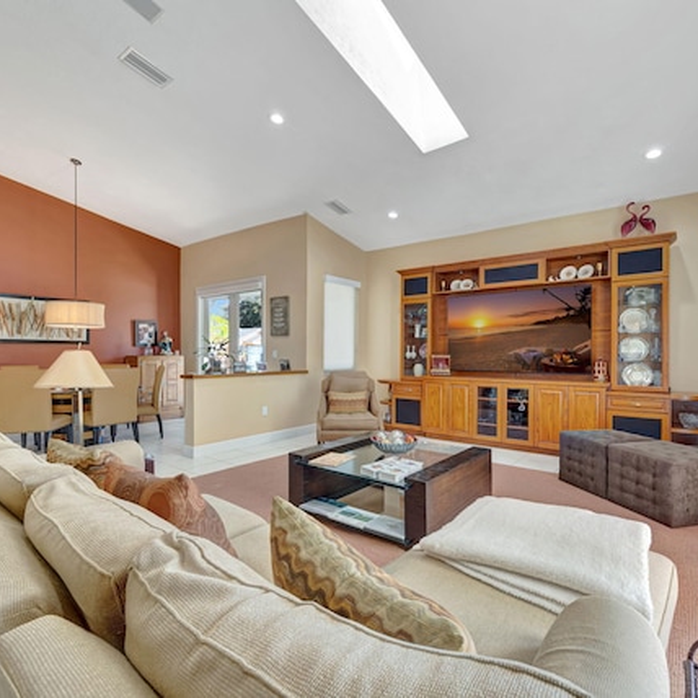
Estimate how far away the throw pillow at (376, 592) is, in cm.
80.0
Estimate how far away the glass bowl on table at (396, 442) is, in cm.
297.5
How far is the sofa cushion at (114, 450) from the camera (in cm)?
157.0
